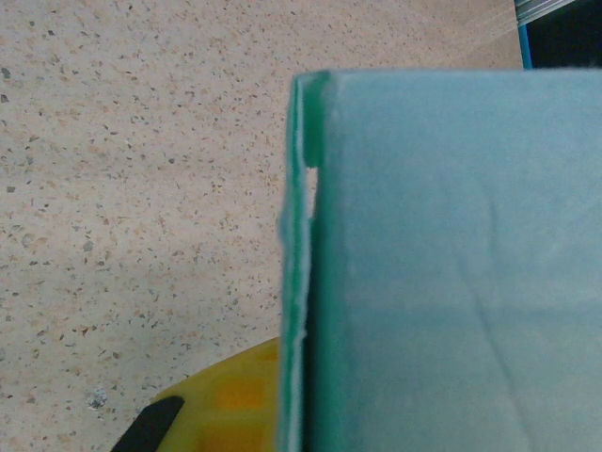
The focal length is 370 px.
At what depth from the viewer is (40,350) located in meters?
0.16

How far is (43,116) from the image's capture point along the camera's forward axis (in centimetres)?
16.8

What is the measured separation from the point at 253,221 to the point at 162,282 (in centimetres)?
6.8

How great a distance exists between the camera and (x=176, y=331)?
19.6 centimetres

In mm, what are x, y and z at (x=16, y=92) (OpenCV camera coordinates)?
(-128, -60, 163)

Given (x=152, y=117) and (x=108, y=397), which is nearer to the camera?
(x=108, y=397)

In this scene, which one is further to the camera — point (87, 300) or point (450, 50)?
point (450, 50)

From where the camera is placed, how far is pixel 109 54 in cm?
19.0

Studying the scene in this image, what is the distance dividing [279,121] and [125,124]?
104mm

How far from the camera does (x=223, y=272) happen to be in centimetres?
21.8

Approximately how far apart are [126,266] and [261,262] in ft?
0.27

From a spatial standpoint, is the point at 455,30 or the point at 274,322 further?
the point at 455,30

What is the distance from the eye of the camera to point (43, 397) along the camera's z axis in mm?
157

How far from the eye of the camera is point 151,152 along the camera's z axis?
199 millimetres

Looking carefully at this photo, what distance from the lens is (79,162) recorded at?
0.577ft

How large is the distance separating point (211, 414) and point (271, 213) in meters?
0.19

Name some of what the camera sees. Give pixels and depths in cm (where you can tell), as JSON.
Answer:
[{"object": "speckled table", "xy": [141, 188], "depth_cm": 19.3}, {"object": "card", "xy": [451, 282]}]

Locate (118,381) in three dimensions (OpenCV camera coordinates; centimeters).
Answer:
(-8.8, 7.6, 17.6)
